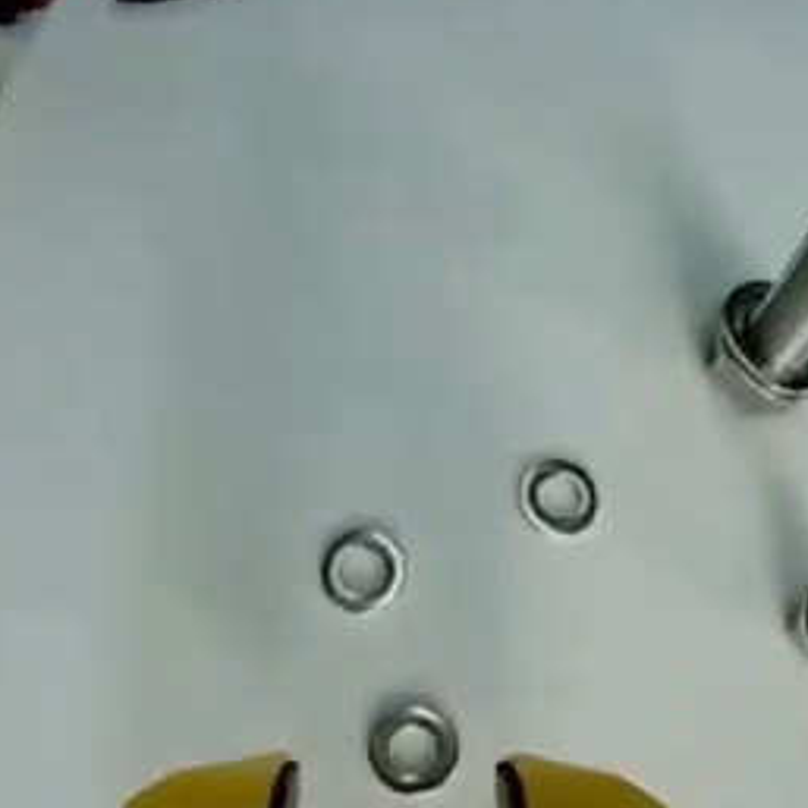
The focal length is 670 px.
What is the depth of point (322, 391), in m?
0.170
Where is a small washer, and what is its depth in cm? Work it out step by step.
Position in the image: (366, 561)
Opposite edges: (333, 600), (395, 538)
Apparent span = sqrt((395 - 333)^2 + (600 - 538)^2) = 88 px
Physical span ≈ 2.0 cm
Distance = focal length * physical span / apparent span = 670 * 2.0 / 88 = 15.2 cm
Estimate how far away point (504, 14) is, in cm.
24.0
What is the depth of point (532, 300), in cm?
17.8
